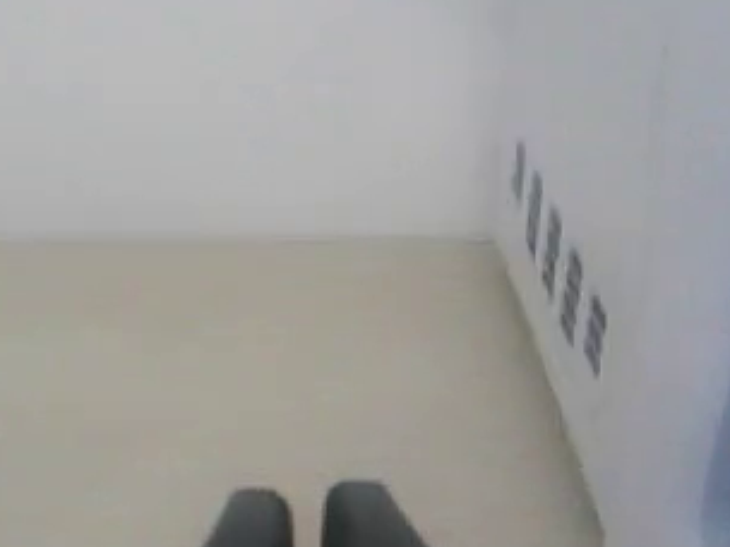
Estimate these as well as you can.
Query: between the point at (493,305) and the point at (210,473) which is further from camera
Options: the point at (493,305) | the point at (210,473)
Result: the point at (493,305)
Query: The point at (471,320) is how far from the camera?
Options: 0.884 metres | 1.252 metres | 0.625 metres
Result: 0.625 metres
Query: how far away is the point at (20,315) from the camera in this shot
Options: 0.400 metres | 0.262 metres | 0.611 metres
Result: 0.611 metres
Query: what depth is the point at (246,317) at
Options: 0.368 metres | 0.617 metres | 0.131 metres | 0.220 metres
Result: 0.617 metres
Query: Estimate the camera's range to the point at (668,495).
Options: 0.288 metres | 0.576 metres | 0.408 metres | 0.814 metres
Result: 0.408 metres
Query: From where this photo was taken, how far away is the point at (726,15)?
Options: 0.682 metres | 0.089 metres | 0.346 metres | 0.176 metres
Result: 0.346 metres
Query: How far does the point at (20,315) sit from the point at (726,15)?
Options: 0.624 metres | 0.399 metres | 0.976 metres | 1.528 metres
Result: 0.399 metres
